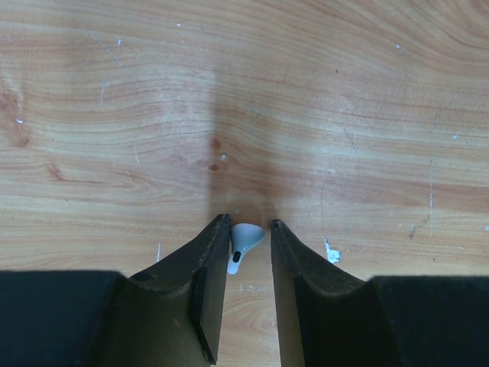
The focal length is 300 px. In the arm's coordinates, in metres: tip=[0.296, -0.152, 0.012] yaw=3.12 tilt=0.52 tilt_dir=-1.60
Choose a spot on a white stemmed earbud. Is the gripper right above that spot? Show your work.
White stemmed earbud: at (247, 236)
Spot straight below the gripper: (247, 223)
Error right in the image ≈ 0.000 m
Error up in the image ≈ -0.006 m
Image right, in the arm's axes = (cos(yaw), sin(yaw)) = (cos(3.12), sin(3.12)) = (-1.000, 0.022)
Image up, in the arm's axes = (-sin(yaw), cos(yaw)) = (-0.022, -1.000)
Move = error right · image right + error up · image up = 0.000 · (-1.000, 0.022) + (-0.006) · (-0.022, -1.000) = (0.000, 0.006) m
Target = tip + move = (0.296, -0.152) + (0.000, 0.006) = (0.296, -0.146) m
Length of the move = √(0.000² + 0.006²) = 0.006 m
Lined up (within 0.02 m)? 0.006 < 0.02, so yes
